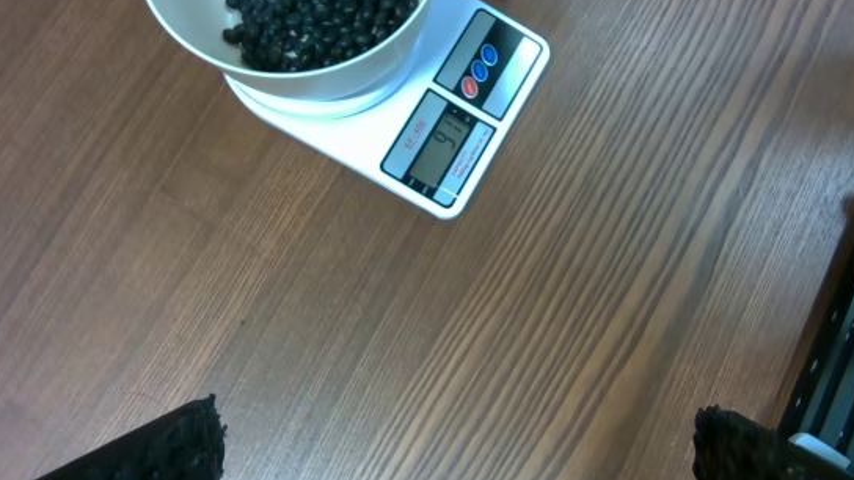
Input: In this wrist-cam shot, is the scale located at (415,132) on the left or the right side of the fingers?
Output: left
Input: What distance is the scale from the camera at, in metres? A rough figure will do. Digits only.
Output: 0.34
